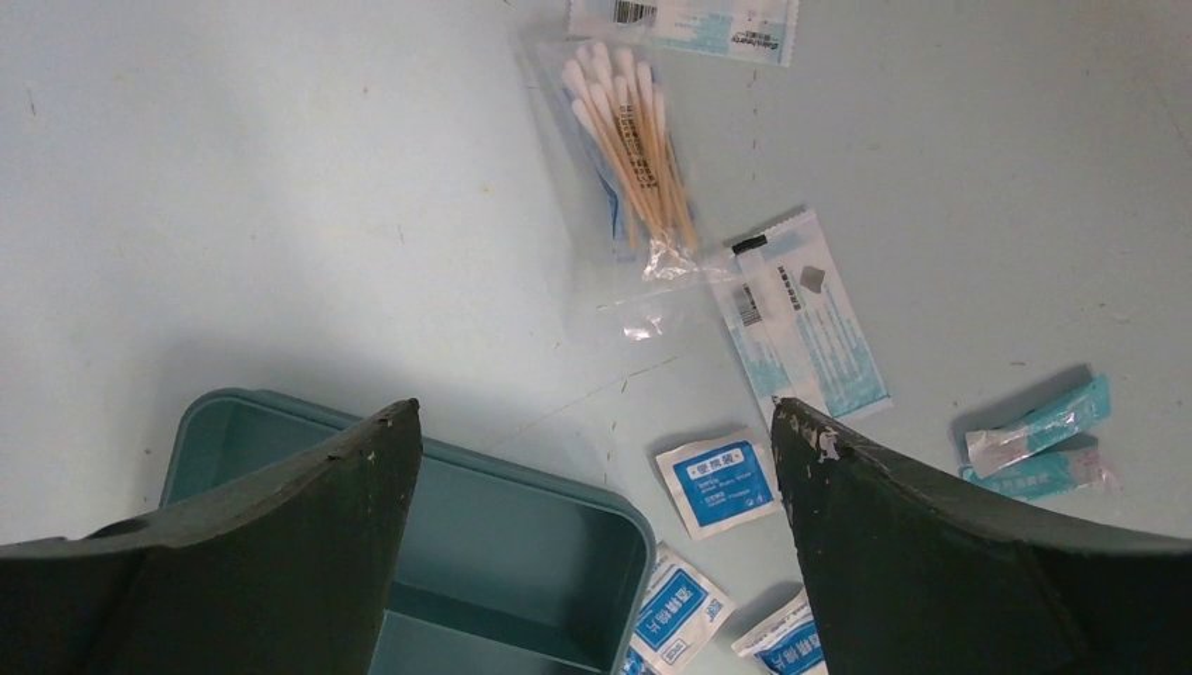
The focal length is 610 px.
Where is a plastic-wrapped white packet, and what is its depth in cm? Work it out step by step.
Position in the image: (717, 471)
Edges: (708, 441), (737, 524)
Span in pixels = √((737 − 708)² + (524 − 441)²) = 88 px
Physical span ≈ 4.4 cm
Distance = focal length × physical span ÷ span in pixels = 610 × 4.4 ÷ 88 = 30.5 cm
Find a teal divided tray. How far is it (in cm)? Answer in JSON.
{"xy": [527, 544], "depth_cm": 29.2}
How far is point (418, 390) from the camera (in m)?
0.288
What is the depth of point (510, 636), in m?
0.280
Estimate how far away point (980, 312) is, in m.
0.291
